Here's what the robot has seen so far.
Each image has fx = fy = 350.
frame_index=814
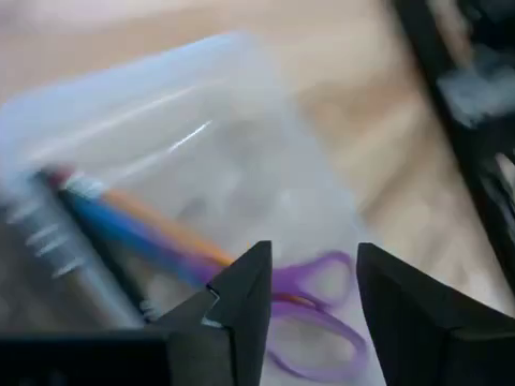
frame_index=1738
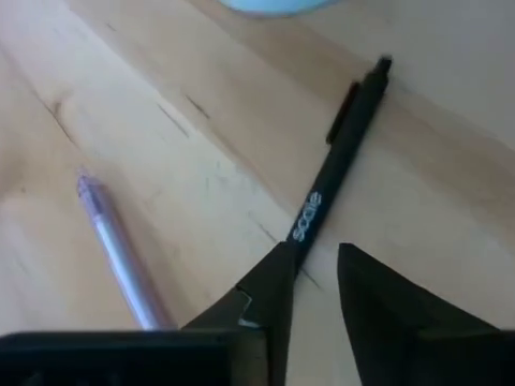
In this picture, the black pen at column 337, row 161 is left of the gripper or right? Right.
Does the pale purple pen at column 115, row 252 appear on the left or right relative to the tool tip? Left.
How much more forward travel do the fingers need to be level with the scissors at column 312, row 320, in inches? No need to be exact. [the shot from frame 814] 3 inches.
